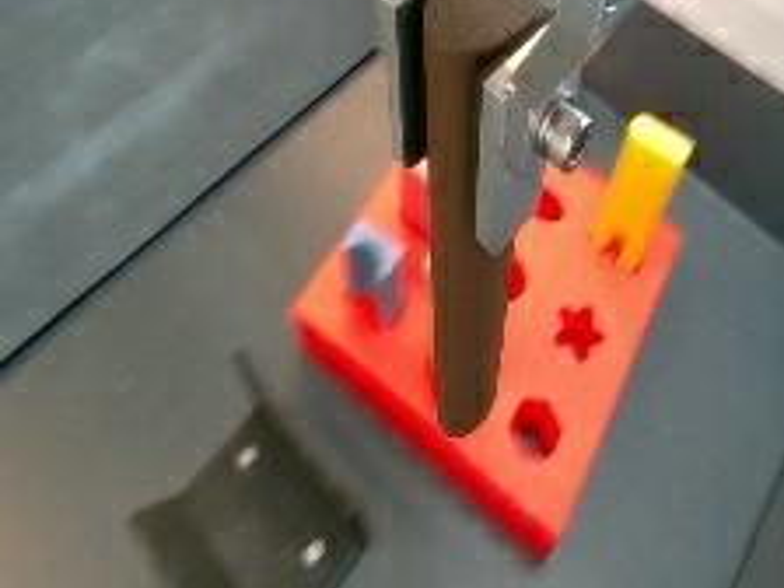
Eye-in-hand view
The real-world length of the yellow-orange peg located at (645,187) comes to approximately 99 millimetres.
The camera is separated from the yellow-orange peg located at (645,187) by 386 millimetres.
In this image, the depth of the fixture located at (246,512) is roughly 395 millimetres.
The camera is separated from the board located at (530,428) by 420 millimetres.
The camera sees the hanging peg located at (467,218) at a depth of 155 millimetres.
